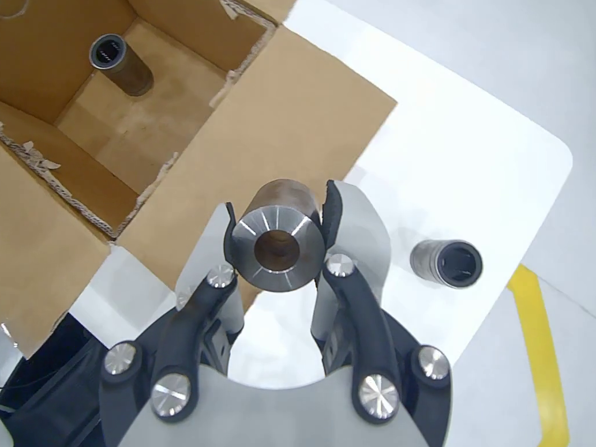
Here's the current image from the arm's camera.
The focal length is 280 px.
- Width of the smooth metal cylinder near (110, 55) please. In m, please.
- around 0.048 m
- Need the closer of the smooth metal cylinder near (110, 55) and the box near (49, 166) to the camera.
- the box
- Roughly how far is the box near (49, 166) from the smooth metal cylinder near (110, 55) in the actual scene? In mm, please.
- around 202 mm
